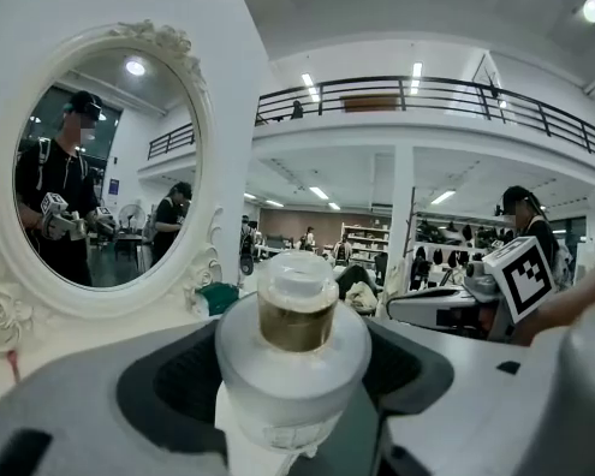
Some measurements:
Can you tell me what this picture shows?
A gripper's wide-angle camera looks at a frosted bottle with a gold-colored collar, with an ornate white-framed mirror on the left and a large workshop-like room with several people and an upper balcony behind.
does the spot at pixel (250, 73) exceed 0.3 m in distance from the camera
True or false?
true
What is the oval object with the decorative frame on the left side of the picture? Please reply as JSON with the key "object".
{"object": "mirror"}
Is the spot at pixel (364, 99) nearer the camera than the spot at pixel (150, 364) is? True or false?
false
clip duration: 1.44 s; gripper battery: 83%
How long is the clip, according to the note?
The clip lasts 1.44 s.
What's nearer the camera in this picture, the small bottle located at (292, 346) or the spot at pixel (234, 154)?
the small bottle located at (292, 346)
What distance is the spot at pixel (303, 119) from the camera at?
2.502 m
